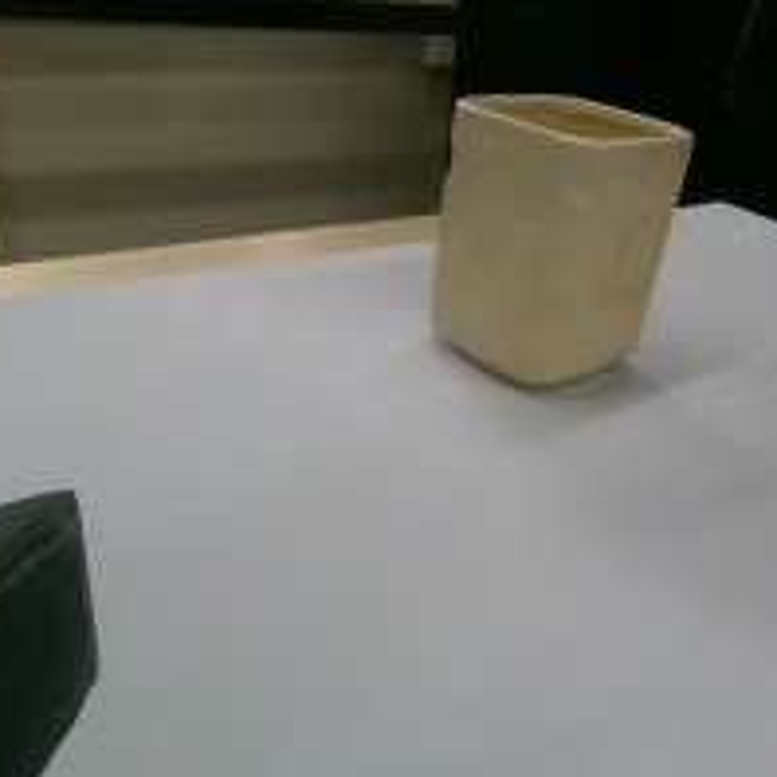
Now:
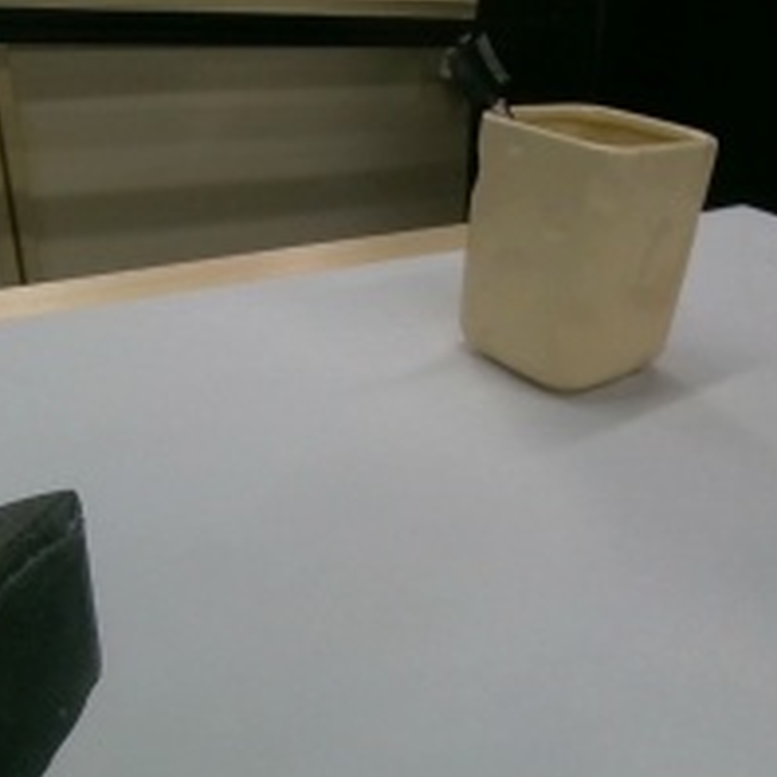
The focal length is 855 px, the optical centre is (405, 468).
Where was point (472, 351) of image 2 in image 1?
[443, 345]
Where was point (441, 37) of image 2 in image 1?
[424, 23]
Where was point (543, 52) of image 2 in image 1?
[526, 42]
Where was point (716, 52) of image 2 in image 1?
[698, 47]
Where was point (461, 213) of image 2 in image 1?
[433, 204]
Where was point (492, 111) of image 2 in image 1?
[468, 101]
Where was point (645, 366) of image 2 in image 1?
[617, 364]
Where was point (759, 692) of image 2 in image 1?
[721, 700]
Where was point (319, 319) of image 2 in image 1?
[288, 308]
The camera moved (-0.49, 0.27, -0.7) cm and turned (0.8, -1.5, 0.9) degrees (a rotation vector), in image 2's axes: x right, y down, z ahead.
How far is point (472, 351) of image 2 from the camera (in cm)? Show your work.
Same point in image 1: (443, 345)
Lens distortion: small
With the camera's turn undone = (443, 345) rotated by (-0.8, 1.5, -0.9) degrees = (464, 356)
Parallax in x = 464 - 472 = -8 px, too small to triangulate
Depth ~ 41.8 cm
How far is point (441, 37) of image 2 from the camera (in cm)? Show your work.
Same point in image 1: (424, 23)
Lens distortion: small
With the camera's turn undone = (424, 23) rotated by (-0.8, 1.5, -0.9) degrees = (439, 37)
Parallax in x = 439 - 441 = -2 px, too small to triangulate
Depth ~ 133.7 cm
